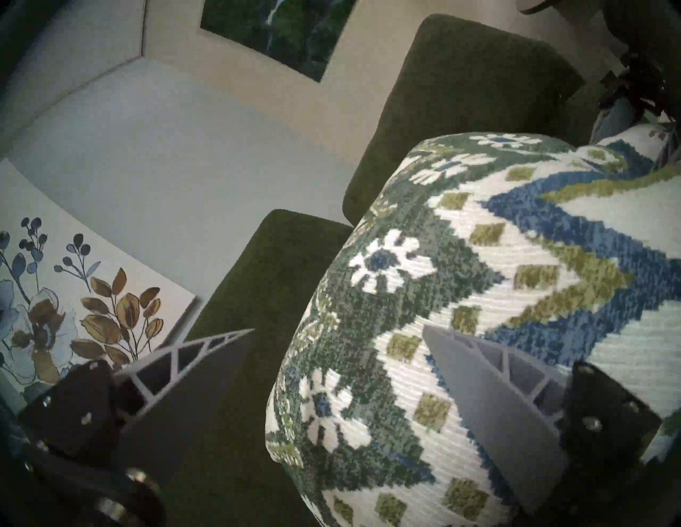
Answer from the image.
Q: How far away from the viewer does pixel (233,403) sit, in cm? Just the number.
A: 43.5
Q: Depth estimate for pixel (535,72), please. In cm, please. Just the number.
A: 28.2
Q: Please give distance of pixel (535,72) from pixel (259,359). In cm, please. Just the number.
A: 64.9
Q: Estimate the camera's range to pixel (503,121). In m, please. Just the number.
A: 0.333
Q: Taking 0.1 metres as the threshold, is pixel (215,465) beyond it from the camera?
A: yep
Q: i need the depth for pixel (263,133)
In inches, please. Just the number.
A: 56.0
